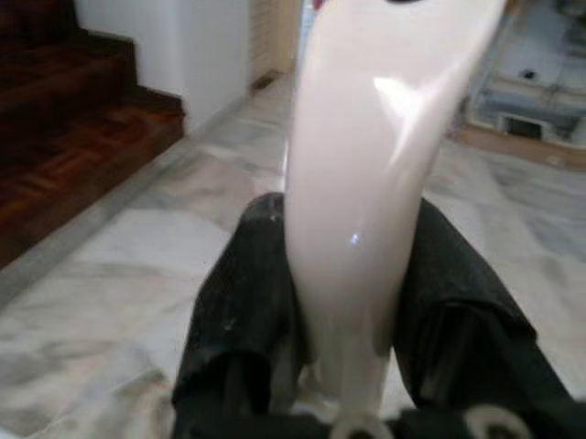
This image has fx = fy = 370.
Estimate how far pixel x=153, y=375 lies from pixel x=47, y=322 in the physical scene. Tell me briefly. Somewhere around 29.1 cm.
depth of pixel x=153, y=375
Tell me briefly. Looks like 80.8 cm.
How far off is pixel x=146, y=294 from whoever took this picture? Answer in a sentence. It's about 94.2 cm away.
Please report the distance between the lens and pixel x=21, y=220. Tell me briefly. Looks like 85.5 cm.
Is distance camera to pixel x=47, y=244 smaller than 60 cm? No
